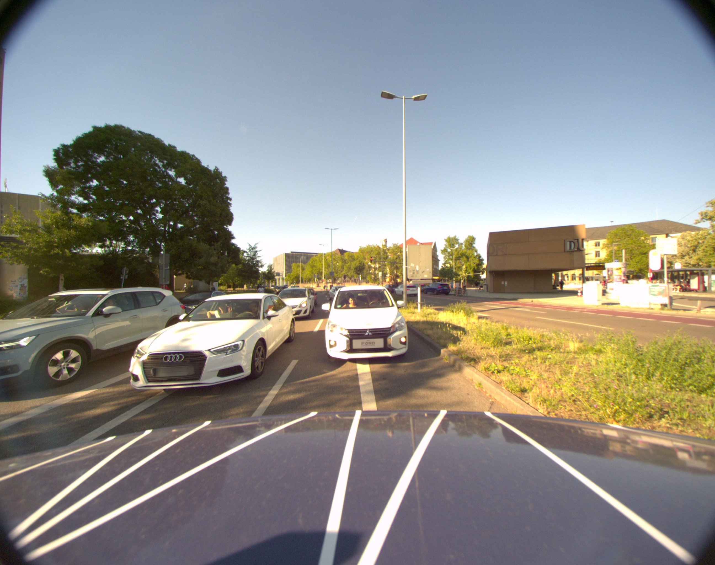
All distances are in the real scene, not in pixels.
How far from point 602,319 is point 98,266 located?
2154 cm

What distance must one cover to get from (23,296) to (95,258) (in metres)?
6.59

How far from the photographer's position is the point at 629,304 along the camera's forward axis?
45.8 feet

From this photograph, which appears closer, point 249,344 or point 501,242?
point 249,344

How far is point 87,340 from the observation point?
15.1 feet

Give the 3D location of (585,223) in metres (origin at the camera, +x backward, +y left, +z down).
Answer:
(-26.70, -24.11, -6.56)

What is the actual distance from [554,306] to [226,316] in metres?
18.6

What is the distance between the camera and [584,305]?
51.5 feet

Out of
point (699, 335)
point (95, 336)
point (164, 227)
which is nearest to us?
point (95, 336)

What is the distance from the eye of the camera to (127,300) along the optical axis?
5.84 m

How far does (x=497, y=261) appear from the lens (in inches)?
1195

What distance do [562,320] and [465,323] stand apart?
4662 millimetres

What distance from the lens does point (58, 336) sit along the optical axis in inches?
167

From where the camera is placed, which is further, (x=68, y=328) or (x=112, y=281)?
(x=112, y=281)

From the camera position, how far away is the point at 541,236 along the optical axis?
28422mm

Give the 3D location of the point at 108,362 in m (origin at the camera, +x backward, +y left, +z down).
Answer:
(-5.03, 5.01, 1.55)

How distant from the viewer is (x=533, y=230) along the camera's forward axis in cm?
2876

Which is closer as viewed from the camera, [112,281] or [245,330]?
[245,330]

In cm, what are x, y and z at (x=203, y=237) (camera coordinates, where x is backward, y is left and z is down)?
(-2826, 1743, -541)

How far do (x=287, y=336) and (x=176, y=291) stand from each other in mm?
54728

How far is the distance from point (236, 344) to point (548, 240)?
3408cm

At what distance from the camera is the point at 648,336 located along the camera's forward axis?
24.1 feet

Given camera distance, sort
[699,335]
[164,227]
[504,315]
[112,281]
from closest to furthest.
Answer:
[699,335] → [504,315] → [164,227] → [112,281]
